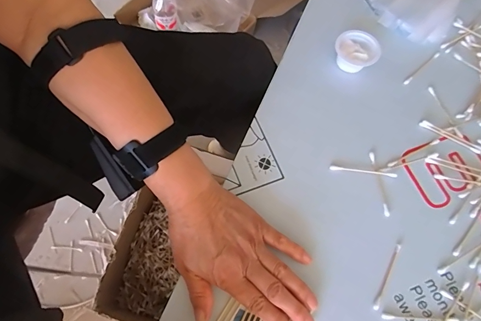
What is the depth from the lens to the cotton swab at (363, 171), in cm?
37.6
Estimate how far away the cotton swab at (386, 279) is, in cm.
33.2
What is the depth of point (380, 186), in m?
0.37
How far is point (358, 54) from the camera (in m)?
0.41
